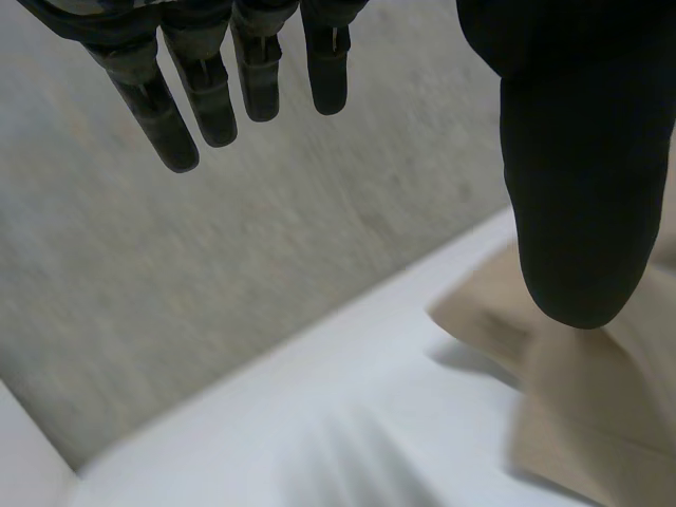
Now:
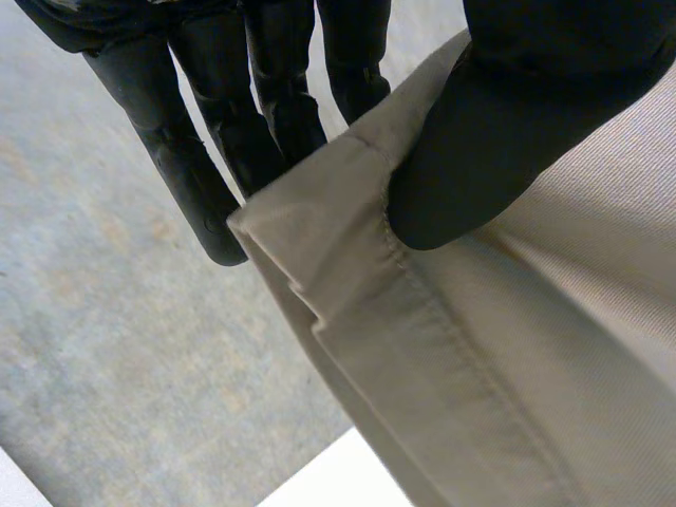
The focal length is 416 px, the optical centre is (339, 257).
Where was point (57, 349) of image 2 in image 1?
[10, 229]
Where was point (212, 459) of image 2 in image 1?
[152, 353]
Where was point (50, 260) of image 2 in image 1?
[9, 142]
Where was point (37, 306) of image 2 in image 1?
out of view
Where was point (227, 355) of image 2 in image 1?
[176, 258]
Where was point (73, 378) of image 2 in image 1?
[24, 259]
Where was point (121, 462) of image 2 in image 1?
[65, 343]
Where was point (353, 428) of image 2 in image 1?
[287, 341]
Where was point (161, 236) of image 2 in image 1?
[122, 136]
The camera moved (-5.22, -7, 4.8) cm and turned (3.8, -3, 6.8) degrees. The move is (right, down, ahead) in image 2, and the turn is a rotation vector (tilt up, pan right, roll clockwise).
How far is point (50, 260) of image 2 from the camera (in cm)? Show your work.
Same point in image 1: (9, 142)
Lens distortion: small
With the camera's turn undone = (9, 142) rotated by (-3.8, 3, -6.8) degrees = (38, 211)
Disparity in y = 211 - 260 = -49 px
Pixels from centre = 211 - 257 = -46 px
Depth = (focal length · move down - pixels from centre · move ahead) / disparity = (416 · (-7) - (-46) · 4.8) / (-49) = (-2912 - (-220.8)) / (-49) = -2691.2 / (-49) = 54.9 cm
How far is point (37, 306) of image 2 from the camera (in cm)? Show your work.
Same point in image 1: out of view, so can't triangulate
Depth ≈ 54.5 cm
